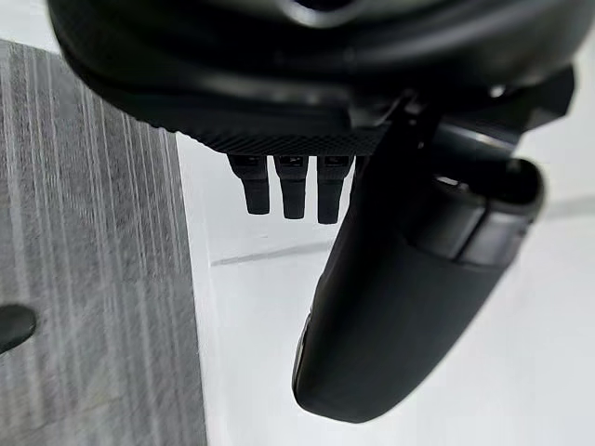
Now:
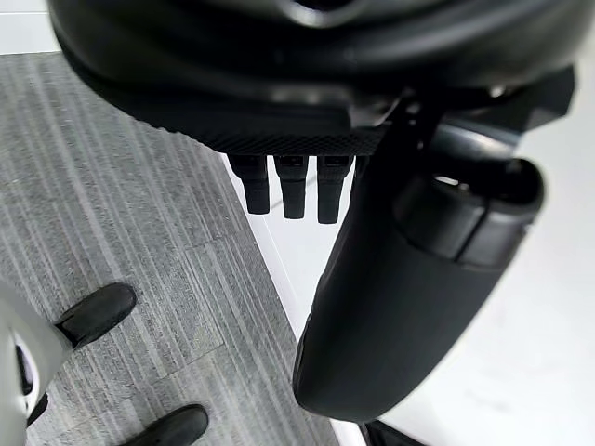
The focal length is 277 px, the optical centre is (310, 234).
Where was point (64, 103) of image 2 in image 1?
[29, 99]
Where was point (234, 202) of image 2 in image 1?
[183, 242]
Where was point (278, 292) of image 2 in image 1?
[200, 346]
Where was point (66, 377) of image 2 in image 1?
out of view
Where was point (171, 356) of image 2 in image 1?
[54, 402]
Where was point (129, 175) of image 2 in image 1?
[77, 189]
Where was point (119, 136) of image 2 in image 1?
[80, 148]
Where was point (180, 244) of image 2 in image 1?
[109, 275]
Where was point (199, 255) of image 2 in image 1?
[126, 290]
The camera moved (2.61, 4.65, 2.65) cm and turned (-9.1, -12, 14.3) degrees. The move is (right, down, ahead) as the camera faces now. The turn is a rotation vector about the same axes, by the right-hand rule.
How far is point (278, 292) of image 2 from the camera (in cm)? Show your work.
In image 1: (200, 346)
Lens distortion: small
With the camera's turn undone = (200, 346) rotated by (9.1, 12, -14.3) degrees = (289, 308)
Disparity in y = 308 − 292 = 16 px
Pixels from centre = 308 − 234 = 74 px
Depth = (focal length × move down − pixels from centre × move ahead) / disparity = (277 × 4.65 − 74 × 2.65) / 16 = (1288.05 − 196.1) / 16 = 1091.95 / 16 = 68.2 cm
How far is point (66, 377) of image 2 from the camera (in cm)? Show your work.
In image 1: out of view, so can't triangulate
Depth by eye ≈ 47.6 cm
